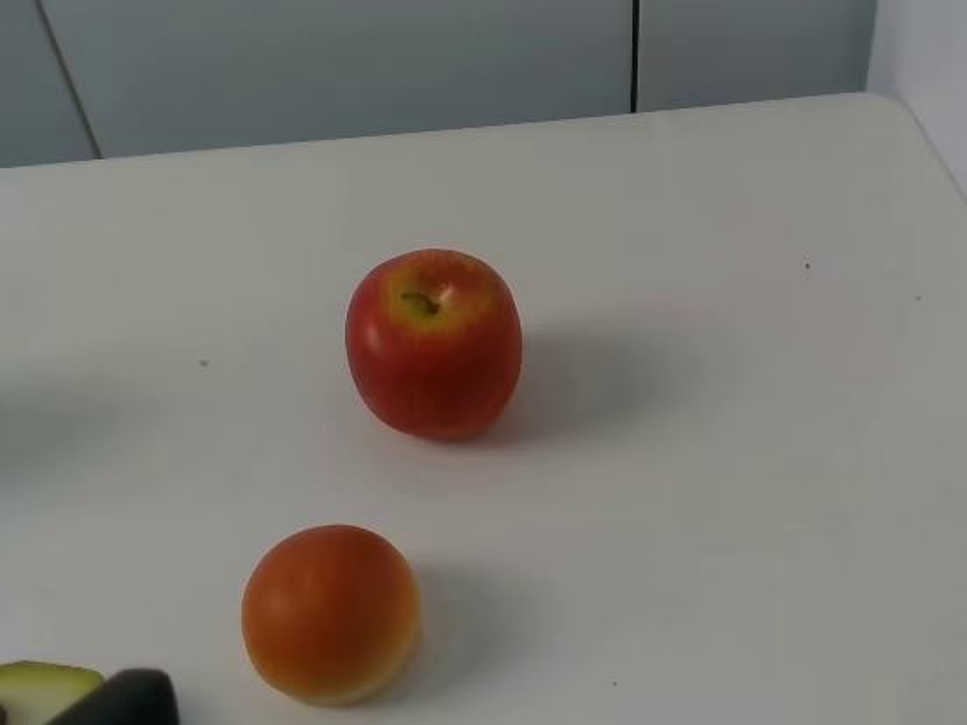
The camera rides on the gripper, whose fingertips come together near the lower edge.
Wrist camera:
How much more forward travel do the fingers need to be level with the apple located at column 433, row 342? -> about 32.7 centimetres
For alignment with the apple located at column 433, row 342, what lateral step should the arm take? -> 5.6 centimetres left
